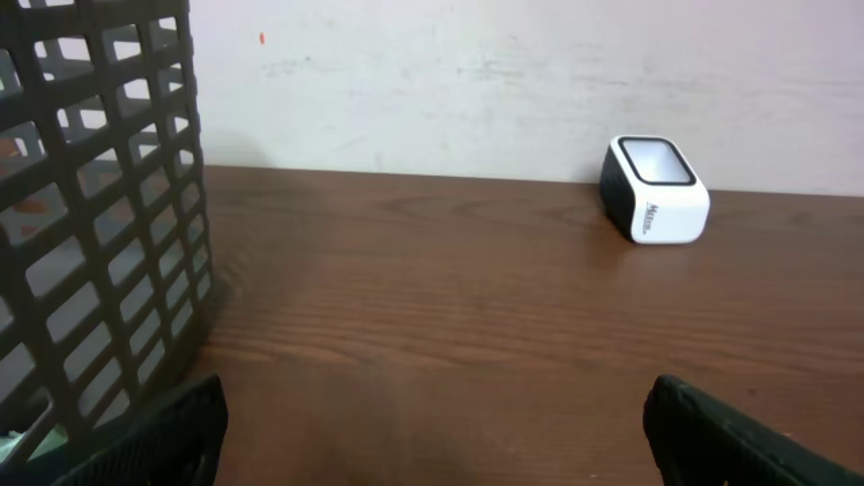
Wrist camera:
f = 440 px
- L/R offset from the gripper to the white desktop scanner: Right by 0.232 m.
- lateral correction for the basket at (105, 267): Left by 0.148 m.
- remaining end effector advance to the white desktop scanner: 0.374 m.
